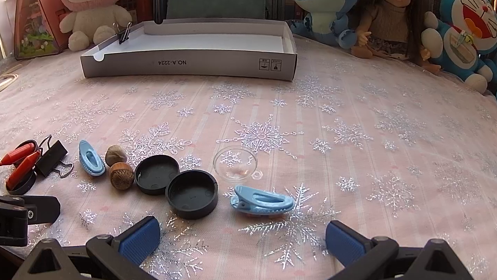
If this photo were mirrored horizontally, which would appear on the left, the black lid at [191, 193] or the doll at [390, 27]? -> the doll
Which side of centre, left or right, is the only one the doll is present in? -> right
